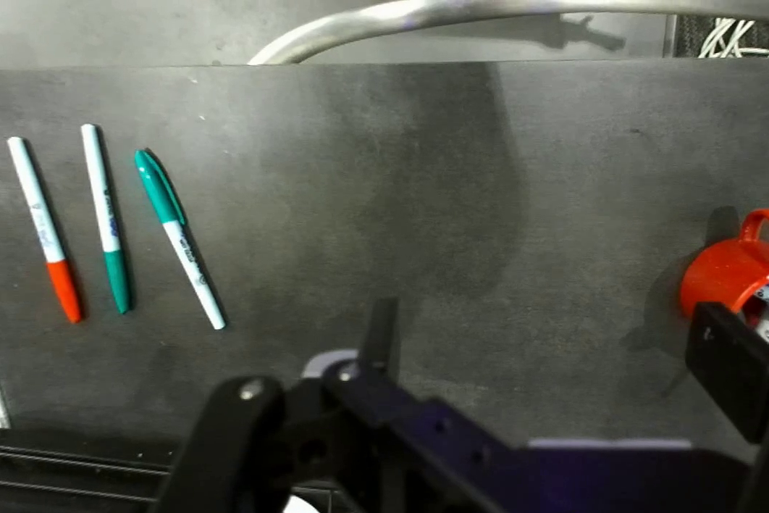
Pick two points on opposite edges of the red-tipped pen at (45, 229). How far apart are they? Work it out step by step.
Real span: about 14.1 cm
Edge pixels: (16, 137), (76, 323)
Span in pixels = sqrt((76 - 16)^2 + (323 - 137)^2) = 195 px
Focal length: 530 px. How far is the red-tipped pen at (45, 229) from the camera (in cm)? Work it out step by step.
Depth = focal length * real span / span in pixels = 530 * 14.1 / 195 = 38.3 cm
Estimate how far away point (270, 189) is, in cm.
38.0
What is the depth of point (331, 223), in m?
0.387
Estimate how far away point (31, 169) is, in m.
0.377
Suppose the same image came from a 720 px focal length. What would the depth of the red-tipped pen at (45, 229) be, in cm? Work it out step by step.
Depth = focal length * real span / span in pixels = 720 * 14.1 / 195 = 52.1 cm
